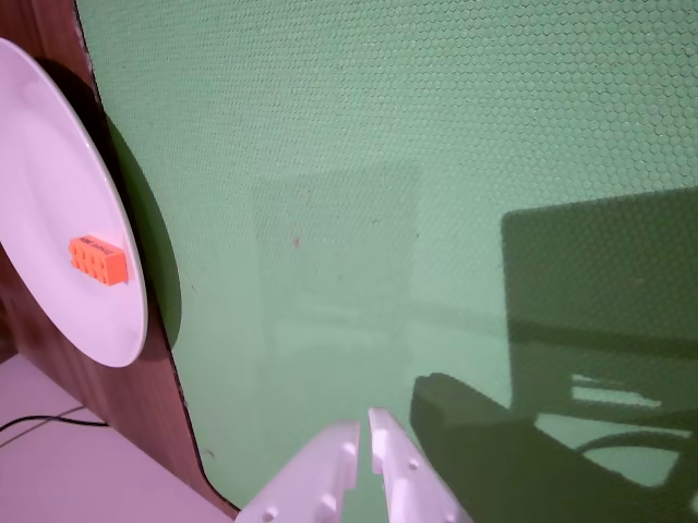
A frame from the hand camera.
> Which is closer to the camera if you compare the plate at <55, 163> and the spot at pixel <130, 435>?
The plate at <55, 163>, by the look of it.
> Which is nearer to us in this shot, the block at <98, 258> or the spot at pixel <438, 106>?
It's the spot at pixel <438, 106>.
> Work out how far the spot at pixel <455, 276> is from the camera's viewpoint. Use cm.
The depth is 10.8cm.
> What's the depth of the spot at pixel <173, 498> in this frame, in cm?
Depth: 38.4cm.
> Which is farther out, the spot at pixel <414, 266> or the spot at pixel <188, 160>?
The spot at pixel <188, 160> is more distant.
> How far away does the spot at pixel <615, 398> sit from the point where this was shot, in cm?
Its depth is about 9.5cm.
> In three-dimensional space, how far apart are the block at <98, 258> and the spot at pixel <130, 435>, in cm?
Roughly 25.9cm.
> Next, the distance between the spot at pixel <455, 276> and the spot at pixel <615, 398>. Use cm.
It's about 4.9cm.
